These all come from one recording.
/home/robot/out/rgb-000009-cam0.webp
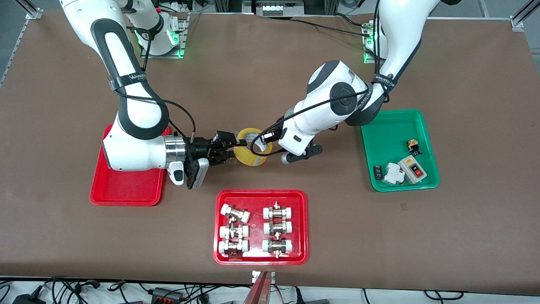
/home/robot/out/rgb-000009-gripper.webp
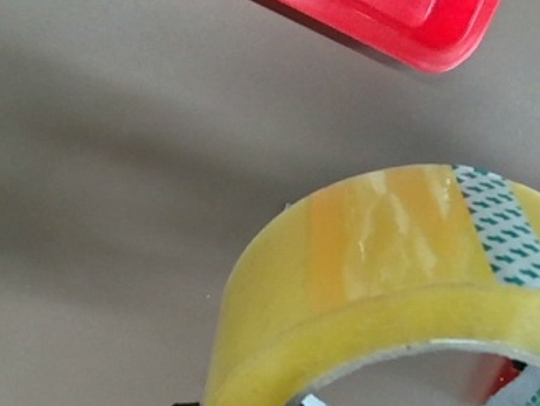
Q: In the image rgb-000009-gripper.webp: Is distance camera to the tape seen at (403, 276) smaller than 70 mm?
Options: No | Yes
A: No
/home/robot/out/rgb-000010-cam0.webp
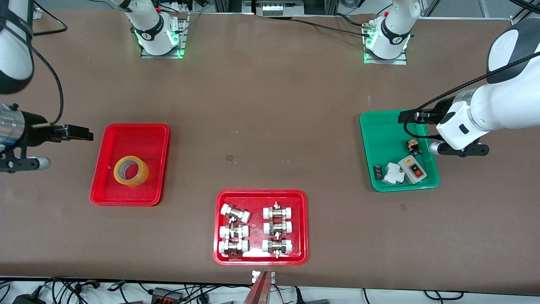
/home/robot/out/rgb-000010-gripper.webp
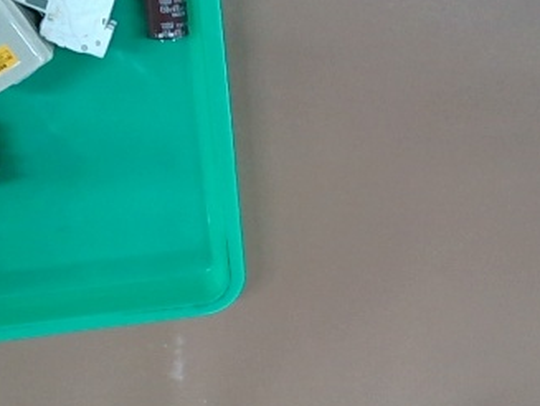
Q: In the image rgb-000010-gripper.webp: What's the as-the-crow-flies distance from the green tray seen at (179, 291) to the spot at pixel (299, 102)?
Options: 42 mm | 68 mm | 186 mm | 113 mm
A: 186 mm
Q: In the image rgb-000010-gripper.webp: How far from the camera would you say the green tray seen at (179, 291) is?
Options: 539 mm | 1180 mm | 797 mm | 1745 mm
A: 539 mm
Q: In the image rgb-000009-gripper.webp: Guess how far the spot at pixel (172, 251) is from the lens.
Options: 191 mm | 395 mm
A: 395 mm
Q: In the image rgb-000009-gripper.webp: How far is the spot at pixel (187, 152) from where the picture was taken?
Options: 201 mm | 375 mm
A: 375 mm
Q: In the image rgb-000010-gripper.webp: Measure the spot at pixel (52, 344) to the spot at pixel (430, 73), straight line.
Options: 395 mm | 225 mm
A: 395 mm
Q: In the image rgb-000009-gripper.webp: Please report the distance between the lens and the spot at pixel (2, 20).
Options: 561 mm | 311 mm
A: 311 mm
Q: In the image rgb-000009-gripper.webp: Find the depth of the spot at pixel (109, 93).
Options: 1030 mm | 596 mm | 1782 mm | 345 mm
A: 345 mm
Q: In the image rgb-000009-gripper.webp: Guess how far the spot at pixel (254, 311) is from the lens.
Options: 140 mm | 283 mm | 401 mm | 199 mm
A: 140 mm
